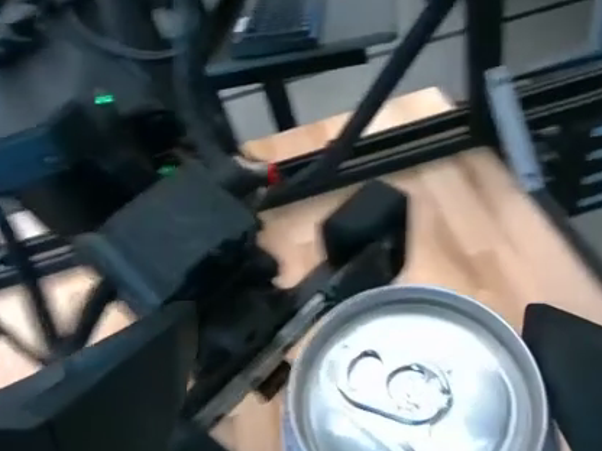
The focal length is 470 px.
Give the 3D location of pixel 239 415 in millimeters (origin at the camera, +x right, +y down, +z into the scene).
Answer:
(-56, 174, 424)

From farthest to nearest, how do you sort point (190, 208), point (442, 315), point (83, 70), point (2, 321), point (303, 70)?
point (303, 70), point (2, 321), point (83, 70), point (190, 208), point (442, 315)

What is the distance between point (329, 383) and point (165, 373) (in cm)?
3.7

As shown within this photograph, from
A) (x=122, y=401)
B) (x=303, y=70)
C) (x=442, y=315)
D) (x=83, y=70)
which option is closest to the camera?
(x=122, y=401)

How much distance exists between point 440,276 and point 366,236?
317mm

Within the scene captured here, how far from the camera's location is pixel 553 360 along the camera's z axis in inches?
3.58

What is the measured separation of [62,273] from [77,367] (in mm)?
631

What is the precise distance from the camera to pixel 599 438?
0.254ft

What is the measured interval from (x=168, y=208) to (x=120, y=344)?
72 mm

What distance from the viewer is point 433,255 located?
19.84 inches

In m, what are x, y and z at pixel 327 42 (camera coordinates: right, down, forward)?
(0.046, -0.313, 0.812)

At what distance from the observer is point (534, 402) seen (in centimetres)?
9.4

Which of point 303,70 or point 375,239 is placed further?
point 303,70

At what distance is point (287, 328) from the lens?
0.610 feet

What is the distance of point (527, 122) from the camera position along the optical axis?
23.63 inches

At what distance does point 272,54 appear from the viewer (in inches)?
32.90

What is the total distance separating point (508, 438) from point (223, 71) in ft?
2.742

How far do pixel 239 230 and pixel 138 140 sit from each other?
0.254 ft

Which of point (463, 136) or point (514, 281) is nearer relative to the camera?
point (514, 281)

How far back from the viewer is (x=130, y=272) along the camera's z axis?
0.140m

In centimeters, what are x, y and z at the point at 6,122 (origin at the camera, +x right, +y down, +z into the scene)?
(-9.6, -3.4, 15.7)

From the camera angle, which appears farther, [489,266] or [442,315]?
[489,266]

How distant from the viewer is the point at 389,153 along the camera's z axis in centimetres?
62.2
